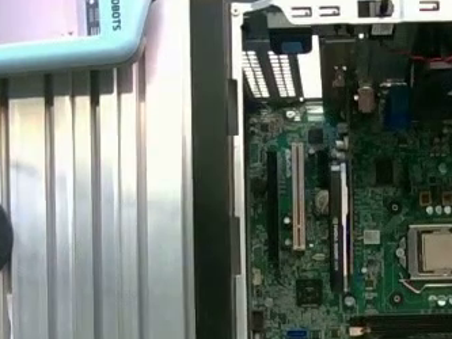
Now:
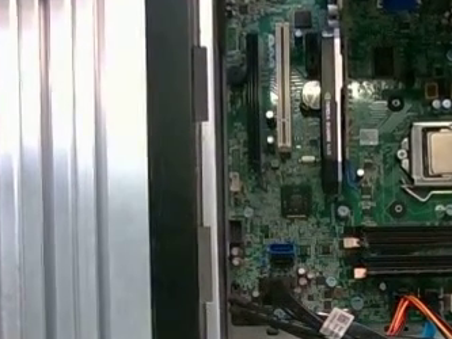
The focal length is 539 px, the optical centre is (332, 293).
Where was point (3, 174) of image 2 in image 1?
[60, 265]
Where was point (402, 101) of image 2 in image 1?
[400, 205]
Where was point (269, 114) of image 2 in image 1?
[286, 220]
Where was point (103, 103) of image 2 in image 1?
[145, 205]
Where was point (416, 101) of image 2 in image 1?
[412, 205]
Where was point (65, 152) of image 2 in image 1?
[112, 248]
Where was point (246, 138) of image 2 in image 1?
[266, 238]
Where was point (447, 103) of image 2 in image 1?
[439, 209]
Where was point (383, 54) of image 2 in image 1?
[384, 166]
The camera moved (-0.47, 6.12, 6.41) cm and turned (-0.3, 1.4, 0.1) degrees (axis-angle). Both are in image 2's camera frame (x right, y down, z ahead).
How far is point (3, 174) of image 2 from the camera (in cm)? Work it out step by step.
Match in image 1: (60, 265)
Lens distortion: too large to triangulate
Depth ~ 38.9 cm
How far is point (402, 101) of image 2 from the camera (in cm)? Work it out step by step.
Match in image 1: (400, 205)
Lens distortion: small
Without the rotation = (400, 205) rotated by (0.3, -1.4, -0.1) degrees = (387, 202)
Shift in y = 202 - 101 = 101 px
Pixels from centre = 202 - 293 = -91 px
Depth = (focal length * move down - pixels from centre * move ahead) / shift = (539 * 6.12 - (-91) * 6.41) / 101 = (3298.68 - (-583.31)) / 101 = 3881.99 / 101 = 38.4 cm
